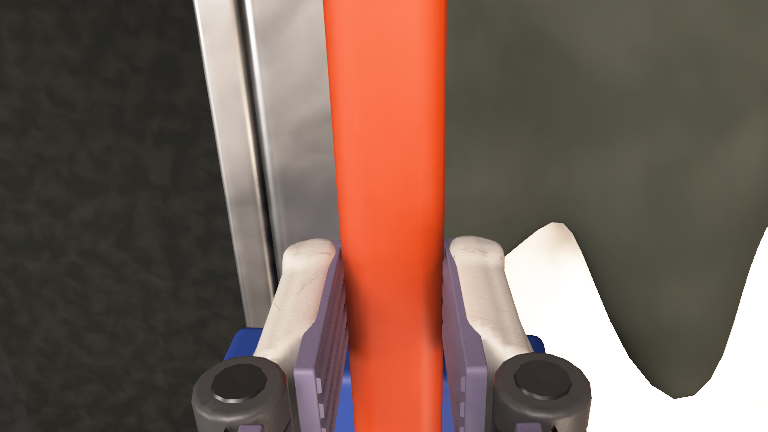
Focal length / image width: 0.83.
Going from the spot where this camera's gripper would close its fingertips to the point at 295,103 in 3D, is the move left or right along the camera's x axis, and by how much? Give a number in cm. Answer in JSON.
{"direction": "left", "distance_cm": 4.3}

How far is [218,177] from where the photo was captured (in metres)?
1.233

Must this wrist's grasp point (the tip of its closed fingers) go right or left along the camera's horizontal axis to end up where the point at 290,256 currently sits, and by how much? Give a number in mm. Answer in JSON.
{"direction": "left", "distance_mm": 22}

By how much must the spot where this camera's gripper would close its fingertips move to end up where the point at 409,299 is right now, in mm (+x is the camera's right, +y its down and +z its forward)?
(3, -5, 1)

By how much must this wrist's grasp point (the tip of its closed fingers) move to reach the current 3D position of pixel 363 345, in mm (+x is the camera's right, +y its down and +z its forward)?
(-7, 6, 8)

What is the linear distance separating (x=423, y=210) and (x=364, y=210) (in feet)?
0.038

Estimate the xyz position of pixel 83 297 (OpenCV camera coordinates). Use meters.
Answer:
(-0.641, 0.174, 1.364)

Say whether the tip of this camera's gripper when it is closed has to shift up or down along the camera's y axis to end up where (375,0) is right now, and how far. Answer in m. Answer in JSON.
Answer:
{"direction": "up", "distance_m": 0.059}

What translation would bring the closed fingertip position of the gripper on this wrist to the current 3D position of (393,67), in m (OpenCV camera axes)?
(0.000, -0.049, -0.021)

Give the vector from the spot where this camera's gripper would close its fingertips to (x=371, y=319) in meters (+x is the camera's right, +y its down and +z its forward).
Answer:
(-0.005, 0.000, 0.004)

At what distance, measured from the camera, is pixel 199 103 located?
1168mm

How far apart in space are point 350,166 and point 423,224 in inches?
0.74

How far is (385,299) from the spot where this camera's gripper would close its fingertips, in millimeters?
5

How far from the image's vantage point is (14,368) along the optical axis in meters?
1.454

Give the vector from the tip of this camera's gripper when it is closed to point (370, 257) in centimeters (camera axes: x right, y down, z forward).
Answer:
(-0.5, -1.4, -0.3)

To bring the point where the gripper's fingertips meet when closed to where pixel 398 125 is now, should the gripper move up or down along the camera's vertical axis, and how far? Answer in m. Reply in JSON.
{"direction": "up", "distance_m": 0.039}

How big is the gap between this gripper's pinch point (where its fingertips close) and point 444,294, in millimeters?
12

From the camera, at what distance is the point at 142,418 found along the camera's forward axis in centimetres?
151.4

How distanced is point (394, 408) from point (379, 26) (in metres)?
0.087

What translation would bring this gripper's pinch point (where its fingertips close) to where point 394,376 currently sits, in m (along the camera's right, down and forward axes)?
(0.000, 0.014, 0.011)
